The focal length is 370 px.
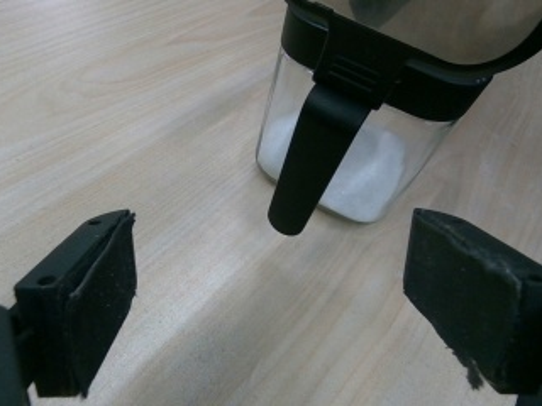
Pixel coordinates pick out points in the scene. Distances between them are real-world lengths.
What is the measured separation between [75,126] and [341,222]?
145mm

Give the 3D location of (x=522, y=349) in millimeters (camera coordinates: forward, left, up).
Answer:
(67, -43, -25)

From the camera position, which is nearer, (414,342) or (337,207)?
(414,342)

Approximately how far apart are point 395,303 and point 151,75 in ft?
0.616

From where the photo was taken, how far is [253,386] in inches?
4.95

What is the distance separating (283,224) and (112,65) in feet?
0.529

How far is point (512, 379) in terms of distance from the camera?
0.069 metres

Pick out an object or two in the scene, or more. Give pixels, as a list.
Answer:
- jar (358,153)

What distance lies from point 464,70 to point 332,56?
0.112 feet

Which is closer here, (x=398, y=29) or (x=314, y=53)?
(x=398, y=29)

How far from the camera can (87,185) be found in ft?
0.535

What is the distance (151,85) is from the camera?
0.217 metres

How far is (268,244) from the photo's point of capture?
0.538 ft

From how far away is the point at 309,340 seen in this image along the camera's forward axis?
0.140 metres

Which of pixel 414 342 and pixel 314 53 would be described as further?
pixel 414 342

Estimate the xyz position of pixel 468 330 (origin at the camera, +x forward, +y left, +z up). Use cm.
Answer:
(7.7, -3.9, -2.6)

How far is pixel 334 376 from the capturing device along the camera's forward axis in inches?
5.27

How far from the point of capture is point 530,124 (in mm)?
275
